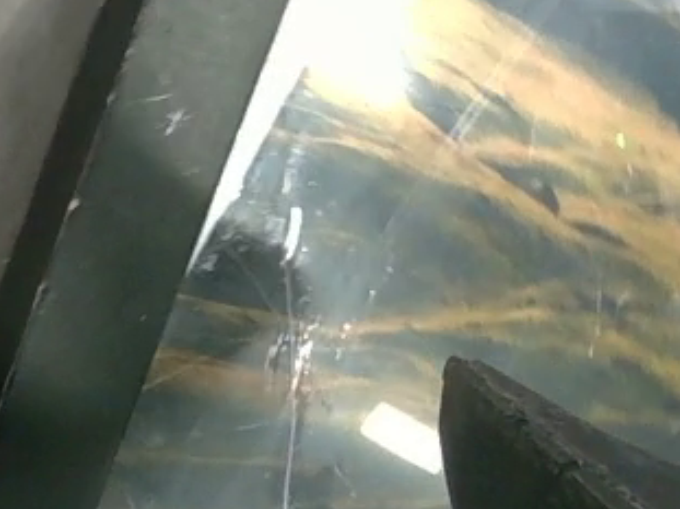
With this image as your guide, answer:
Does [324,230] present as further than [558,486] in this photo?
Yes

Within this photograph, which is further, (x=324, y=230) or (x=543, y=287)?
(x=543, y=287)

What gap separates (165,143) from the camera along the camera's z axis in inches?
5.31

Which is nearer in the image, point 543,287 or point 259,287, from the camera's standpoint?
point 259,287

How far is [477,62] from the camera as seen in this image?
0.182 meters

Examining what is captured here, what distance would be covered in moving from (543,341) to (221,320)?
0.076 meters

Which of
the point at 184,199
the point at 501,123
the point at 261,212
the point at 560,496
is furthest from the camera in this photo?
the point at 501,123

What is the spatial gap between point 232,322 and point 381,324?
0.032 meters

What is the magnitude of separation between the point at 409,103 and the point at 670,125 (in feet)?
0.219

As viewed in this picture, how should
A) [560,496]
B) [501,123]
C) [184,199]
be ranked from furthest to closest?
[501,123] → [184,199] → [560,496]

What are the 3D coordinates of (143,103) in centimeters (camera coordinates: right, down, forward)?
(-2.8, -2.1, 13.2)

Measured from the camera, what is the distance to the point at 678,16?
206 millimetres

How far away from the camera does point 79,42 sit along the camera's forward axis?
0.463ft

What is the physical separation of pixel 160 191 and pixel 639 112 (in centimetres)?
11.4

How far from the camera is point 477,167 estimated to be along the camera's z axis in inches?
7.42

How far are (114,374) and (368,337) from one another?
6.0cm

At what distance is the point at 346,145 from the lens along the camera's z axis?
0.563ft

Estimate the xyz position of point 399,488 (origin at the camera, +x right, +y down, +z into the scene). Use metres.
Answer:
(0.011, 0.048, 0.198)

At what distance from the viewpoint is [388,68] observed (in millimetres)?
172

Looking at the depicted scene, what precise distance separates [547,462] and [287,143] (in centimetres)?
8.0

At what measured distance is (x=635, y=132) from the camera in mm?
207

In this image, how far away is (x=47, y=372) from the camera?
134 mm

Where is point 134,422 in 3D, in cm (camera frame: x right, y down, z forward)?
(-3.6, 3.0, 16.3)
